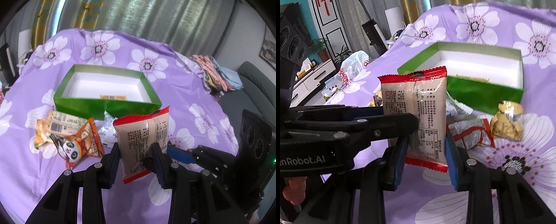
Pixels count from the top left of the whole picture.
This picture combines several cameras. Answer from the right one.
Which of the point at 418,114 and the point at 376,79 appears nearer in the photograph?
the point at 418,114

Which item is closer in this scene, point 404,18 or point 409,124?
point 409,124

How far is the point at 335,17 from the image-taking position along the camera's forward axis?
161.9 cm

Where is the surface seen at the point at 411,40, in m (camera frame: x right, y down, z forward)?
(-0.039, -0.386, 0.653)

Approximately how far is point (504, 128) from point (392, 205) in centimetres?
19.9

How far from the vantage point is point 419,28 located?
66.5 centimetres

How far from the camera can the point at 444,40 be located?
614 millimetres

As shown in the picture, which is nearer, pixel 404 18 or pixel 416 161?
pixel 416 161

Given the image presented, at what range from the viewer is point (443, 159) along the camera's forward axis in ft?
0.38

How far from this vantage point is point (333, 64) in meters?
1.81

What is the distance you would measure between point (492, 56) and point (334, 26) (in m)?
2.61

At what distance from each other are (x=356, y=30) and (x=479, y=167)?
242.8cm

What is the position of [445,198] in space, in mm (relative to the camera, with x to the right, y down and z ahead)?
(34, 116, 150)

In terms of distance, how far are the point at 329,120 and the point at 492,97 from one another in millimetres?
244

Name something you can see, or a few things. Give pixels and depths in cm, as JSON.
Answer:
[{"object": "red-and-white packet", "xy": [470, 134], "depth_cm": 19.5}, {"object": "crumpled gold wrapper", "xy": [507, 123], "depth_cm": 17.1}]

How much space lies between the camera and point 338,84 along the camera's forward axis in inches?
33.59

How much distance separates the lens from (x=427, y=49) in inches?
14.83

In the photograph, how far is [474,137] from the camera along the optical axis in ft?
0.62
